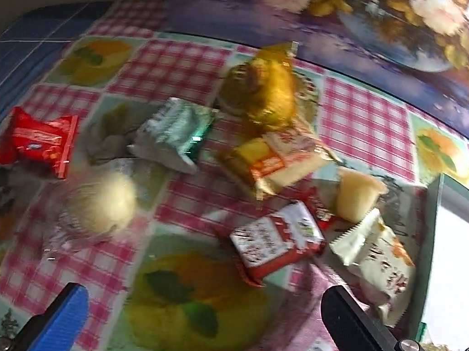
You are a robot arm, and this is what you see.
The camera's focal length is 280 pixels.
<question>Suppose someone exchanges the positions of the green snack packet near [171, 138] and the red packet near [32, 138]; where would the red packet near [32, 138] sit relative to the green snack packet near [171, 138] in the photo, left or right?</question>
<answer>Right</answer>
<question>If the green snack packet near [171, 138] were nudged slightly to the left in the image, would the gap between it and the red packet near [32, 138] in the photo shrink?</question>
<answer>Yes</answer>
